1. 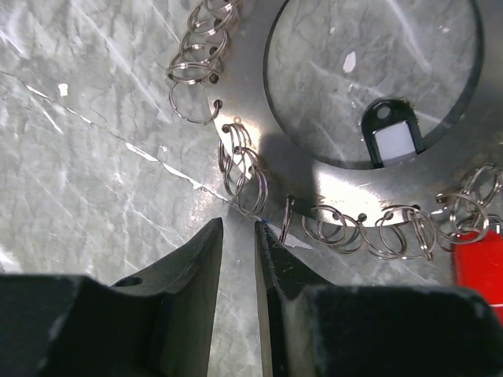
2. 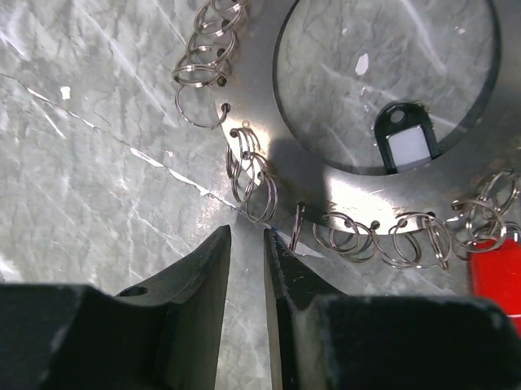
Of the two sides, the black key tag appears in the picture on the right.
